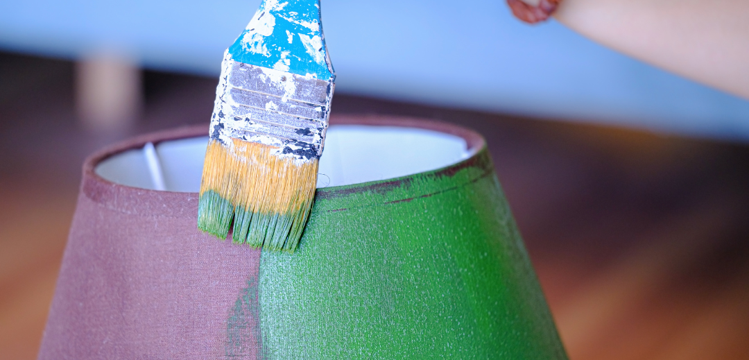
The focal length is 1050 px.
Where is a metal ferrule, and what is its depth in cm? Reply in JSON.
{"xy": [272, 108], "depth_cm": 41.0}
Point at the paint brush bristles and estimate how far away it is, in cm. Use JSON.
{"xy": [256, 195], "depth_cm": 41.6}
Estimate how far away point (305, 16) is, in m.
0.415
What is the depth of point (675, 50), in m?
0.555
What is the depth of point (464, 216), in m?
0.448
